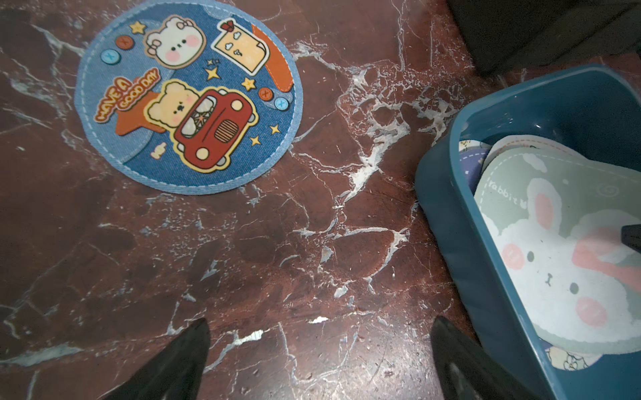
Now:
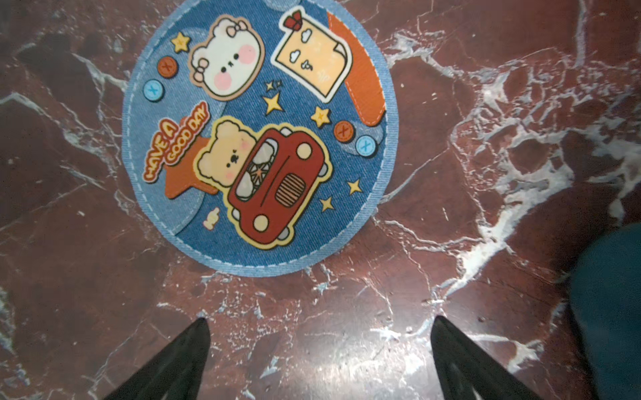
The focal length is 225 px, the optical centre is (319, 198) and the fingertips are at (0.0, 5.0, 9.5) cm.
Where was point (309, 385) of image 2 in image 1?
[245, 281]
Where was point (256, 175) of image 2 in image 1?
[198, 120]
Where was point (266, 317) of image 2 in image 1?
[206, 228]
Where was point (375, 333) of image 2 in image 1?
[297, 233]
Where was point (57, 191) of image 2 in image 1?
out of view
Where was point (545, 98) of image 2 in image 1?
[388, 85]
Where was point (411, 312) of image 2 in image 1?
[322, 215]
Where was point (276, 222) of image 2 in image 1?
[215, 153]
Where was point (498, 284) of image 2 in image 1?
[376, 193]
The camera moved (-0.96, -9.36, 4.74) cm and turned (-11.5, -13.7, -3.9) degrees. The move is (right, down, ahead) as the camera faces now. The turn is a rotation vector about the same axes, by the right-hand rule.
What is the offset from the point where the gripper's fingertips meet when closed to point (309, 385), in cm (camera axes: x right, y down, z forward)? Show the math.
Same point in image 1: (245, 281)
Lens distortion: small
Corrected for the turn = (245, 281) rotated by (11.5, 13.7, 3.9) degrees = (300, 227)
Parallax in y = 227 - 385 = -158 px
Pixels from centre = 227 - 198 = 29 px
Depth = (focal length · move down - pixels from centre · move ahead) / parallax = (225 · (-9.36) - 29 · 4.74) / (-158) = (-2106 - 137.46) / (-158) = -2243.46 / (-158) = 14.2 cm
Right of the camera ≈ -0.7 cm
Down from the camera ≈ 11.1 cm
From the fingertips = (right, down, depth) - fingertips = (-0.7, 11.1, 14.2) - (0.0, 5.0, 9.5) = (-0.7, 6.1, 4.7) cm
Between the fingers? no
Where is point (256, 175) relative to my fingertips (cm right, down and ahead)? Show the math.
Same point in image 1: (198, 120)
Lens distortion: small
Corrected for the turn = (198, 120) rotated by (11.5, 13.7, 3.9) degrees = (260, 69)
Parallax in y = 69 - 175 = -106 px
Pixels from centre = 69 - 198 = -129 px
Depth = (focal length · move down - pixels from centre · move ahead) / parallax = (225 · (-9.36) - (-129) · 4.74) / (-106) = (-2106 - (-611.46)) / (-106) = -1494.54 / (-106) = 14.1 cm
Right of the camera = (x - centre x) · depth / focal length = (256 - 319) · 14.1 / 225 = -3.9 cm
Down from the camera = (y - centre y) · depth / focal length = (175 - 198) · 14.1 / 225 = -1.4 cm
From the fingertips = (right, down, depth) - fingertips = (-3.9, -1.4, 14.1) - (0.0, 5.0, 9.5) = (-3.9, -6.4, 4.6) cm
Between the fingers? no
